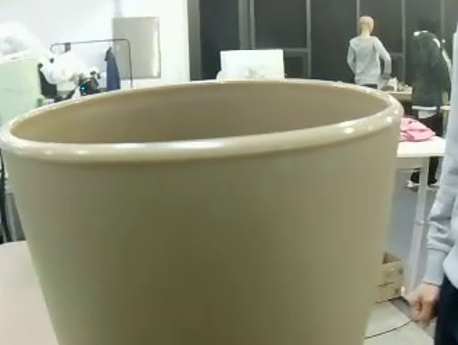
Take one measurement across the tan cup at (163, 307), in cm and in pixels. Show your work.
True span ≈ 5.6 cm
Opposite edges: (47, 305), (368, 311)
Apparent span = √((368 − 47)² + (311 − 305)²) = 321 px
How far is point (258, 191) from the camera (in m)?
0.061
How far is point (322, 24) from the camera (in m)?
6.124
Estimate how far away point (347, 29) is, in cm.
617.5
